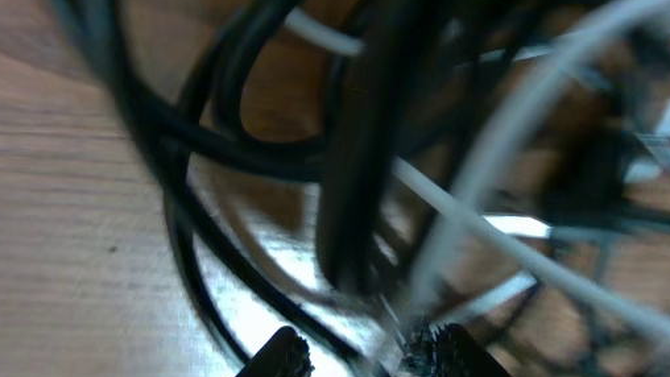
The depth at the point at x=27, y=42 is 96 millimetres.
The depth of the point at x=236, y=322 minus the depth of the point at x=471, y=66 comes out to 21 millimetres.
The 3D distance between the point at x=471, y=66 and the point at x=236, y=322 comes to 93 millimetres.
The range from the camera to the point at x=437, y=169 is 110 millimetres.
